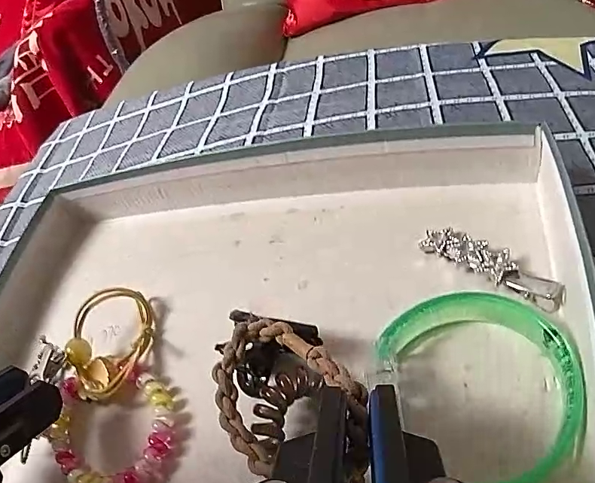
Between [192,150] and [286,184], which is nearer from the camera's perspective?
[286,184]

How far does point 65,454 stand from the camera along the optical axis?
0.171 meters

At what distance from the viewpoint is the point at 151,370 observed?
0.194m

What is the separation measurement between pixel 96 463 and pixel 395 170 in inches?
7.50

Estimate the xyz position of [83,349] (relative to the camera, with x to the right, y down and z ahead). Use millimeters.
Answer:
(-99, 47, 192)

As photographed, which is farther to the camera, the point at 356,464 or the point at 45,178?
the point at 45,178

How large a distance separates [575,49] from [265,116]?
0.230m

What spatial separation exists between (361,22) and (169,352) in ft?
1.911

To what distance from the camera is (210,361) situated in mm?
188

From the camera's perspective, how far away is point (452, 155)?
20.1 cm

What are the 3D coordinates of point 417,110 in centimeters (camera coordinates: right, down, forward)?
(7.0, -8.0, 26.6)

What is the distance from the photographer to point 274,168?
0.230 metres

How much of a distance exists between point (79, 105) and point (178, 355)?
737 millimetres

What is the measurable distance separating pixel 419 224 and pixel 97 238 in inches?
7.76

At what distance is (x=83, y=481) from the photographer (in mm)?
160

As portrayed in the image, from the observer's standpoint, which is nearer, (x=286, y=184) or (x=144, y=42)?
(x=286, y=184)

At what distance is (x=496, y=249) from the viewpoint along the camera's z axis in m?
0.180

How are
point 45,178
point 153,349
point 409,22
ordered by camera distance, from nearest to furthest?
point 153,349
point 45,178
point 409,22

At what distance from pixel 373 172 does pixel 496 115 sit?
9.1 cm

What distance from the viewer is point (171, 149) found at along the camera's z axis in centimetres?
32.8

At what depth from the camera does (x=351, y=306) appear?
18.6cm

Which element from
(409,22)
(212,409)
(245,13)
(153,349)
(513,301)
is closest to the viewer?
(513,301)

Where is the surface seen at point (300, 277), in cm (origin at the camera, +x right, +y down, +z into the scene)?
(0.1, 1.6, 20.3)
